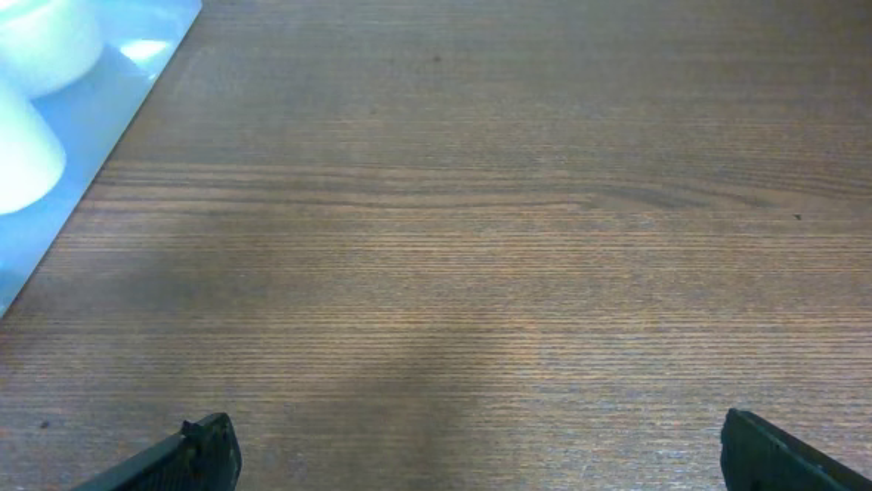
Prompt: Gripper needs to face the white cup at (31, 147). What's the shift across and up/down (centimetres)?
Response: left 21.4, up 2.7

Prompt: Measured only along the gripper's pointing direction, how far away from the fingertips is the white cup at (31, 147) (centimetres)? Just the number.
Response: 16.1

